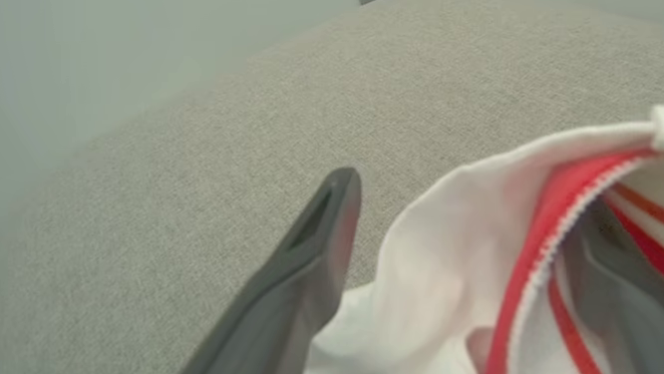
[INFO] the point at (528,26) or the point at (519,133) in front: point at (519,133)
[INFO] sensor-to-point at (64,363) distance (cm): 28.9
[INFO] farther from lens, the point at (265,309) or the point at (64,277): point at (64,277)
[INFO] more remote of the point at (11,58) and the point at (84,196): point at (11,58)
